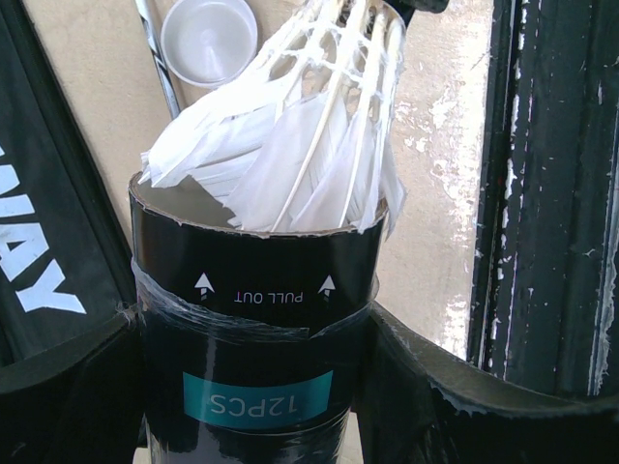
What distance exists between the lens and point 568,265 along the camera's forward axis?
10.46 inches

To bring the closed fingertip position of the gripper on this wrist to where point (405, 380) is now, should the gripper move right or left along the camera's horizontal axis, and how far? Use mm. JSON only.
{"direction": "right", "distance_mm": 35}

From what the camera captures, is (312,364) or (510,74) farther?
(510,74)

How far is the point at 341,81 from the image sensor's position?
89mm

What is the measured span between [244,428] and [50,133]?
27.9 cm

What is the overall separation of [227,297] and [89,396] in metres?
0.031

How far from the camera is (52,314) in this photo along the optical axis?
28.2cm

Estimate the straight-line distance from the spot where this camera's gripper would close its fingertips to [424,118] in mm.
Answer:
186

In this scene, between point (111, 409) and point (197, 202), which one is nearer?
point (111, 409)

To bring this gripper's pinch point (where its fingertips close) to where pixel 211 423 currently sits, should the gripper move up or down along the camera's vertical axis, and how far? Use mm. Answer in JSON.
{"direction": "down", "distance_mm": 19}

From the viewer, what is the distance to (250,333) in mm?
86

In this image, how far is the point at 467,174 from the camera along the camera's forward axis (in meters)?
0.273

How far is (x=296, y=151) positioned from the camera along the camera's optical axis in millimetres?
86

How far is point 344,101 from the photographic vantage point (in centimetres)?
8.9

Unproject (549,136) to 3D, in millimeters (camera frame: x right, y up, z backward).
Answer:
(149, 59, -266)

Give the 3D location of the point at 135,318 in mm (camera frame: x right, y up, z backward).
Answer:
(-45, -22, -104)

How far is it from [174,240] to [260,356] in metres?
0.031

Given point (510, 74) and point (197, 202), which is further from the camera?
point (510, 74)

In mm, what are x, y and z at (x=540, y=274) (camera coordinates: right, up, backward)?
(144, -26, -267)

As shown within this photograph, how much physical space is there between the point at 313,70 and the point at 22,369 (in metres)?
0.083

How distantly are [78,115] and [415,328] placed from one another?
278 millimetres

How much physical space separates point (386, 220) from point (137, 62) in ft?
0.847

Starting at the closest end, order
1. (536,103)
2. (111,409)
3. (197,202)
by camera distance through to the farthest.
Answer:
(111,409) < (197,202) < (536,103)

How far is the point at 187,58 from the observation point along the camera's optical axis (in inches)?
11.14

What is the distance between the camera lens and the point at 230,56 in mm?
281

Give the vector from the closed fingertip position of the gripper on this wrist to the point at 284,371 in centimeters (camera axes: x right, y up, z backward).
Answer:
(1.1, -0.5, 5.6)

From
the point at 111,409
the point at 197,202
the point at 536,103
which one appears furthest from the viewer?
the point at 536,103
